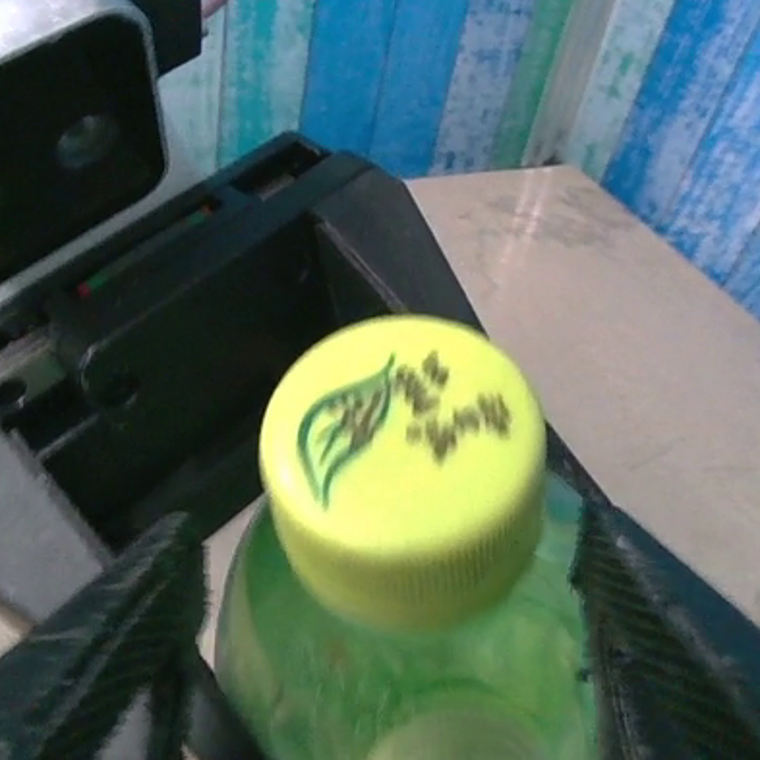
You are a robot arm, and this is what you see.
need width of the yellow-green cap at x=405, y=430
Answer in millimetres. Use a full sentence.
The span of the yellow-green cap at x=405, y=430 from edge to edge is 28 millimetres.

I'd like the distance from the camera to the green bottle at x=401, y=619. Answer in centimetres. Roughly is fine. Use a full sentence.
The estimated depth of the green bottle at x=401, y=619 from the camera is 7 centimetres.

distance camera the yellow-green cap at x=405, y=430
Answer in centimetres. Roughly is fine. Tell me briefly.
The yellow-green cap at x=405, y=430 sits 8 centimetres from the camera.

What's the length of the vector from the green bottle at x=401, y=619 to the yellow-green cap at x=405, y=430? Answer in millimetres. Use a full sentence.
Measured point to point, the green bottle at x=401, y=619 and the yellow-green cap at x=405, y=430 are 18 millimetres apart.

